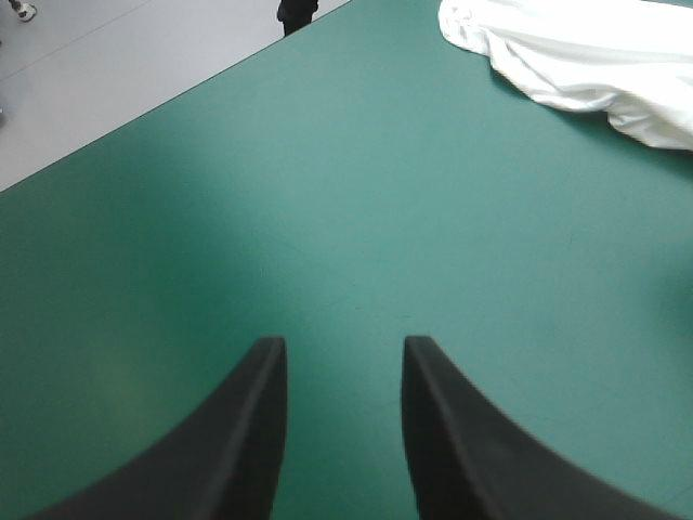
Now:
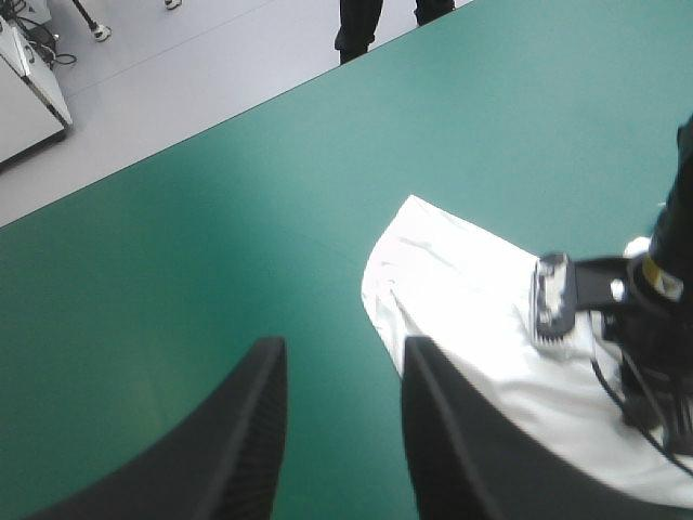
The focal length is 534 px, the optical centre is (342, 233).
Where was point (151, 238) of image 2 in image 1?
[86, 241]
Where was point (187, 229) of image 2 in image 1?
[125, 228]
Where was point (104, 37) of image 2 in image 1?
[29, 16]
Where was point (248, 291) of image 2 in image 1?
[195, 292]
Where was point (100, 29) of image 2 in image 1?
[23, 8]
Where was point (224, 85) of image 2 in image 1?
[163, 63]
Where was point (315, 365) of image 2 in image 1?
hidden
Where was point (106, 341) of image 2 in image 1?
[45, 356]
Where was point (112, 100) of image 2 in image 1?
[43, 85]
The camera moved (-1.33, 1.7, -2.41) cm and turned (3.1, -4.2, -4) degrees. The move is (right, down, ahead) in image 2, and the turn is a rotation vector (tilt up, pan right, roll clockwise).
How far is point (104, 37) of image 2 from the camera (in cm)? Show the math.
In image 1: (29, 16)
Lens distortion: small
With the camera's turn undone = (29, 16) rotated by (-3.1, 4.2, 4) degrees = (99, 38)
Shift in x = 99 − 104 = -5 px, too small to triangulate
Depth by eye ≈ 269.7 cm
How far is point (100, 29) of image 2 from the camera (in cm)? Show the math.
In image 1: (23, 8)
Lens distortion: small
With the camera's turn undone = (23, 8) rotated by (-3.1, 4.2, 4) degrees = (94, 30)
Shift in x = 94 − 100 = -6 px, too small to triangulate
Depth by eye ≈ 270.6 cm
